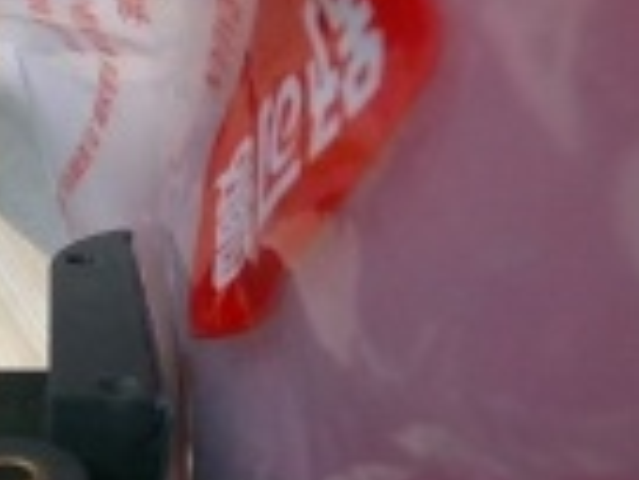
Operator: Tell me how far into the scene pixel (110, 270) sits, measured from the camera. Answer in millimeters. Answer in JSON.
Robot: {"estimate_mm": 99}
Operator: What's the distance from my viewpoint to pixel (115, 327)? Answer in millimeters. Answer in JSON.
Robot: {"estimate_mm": 88}
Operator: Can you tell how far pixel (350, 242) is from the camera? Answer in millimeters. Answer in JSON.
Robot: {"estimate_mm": 69}
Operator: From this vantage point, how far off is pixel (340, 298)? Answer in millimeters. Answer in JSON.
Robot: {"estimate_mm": 71}
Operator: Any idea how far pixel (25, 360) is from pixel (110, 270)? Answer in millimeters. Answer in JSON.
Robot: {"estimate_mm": 214}
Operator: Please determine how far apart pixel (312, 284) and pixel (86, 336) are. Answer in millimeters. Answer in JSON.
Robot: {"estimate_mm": 23}
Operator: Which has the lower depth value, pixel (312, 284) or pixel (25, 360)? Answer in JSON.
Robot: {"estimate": "pixel (312, 284)"}
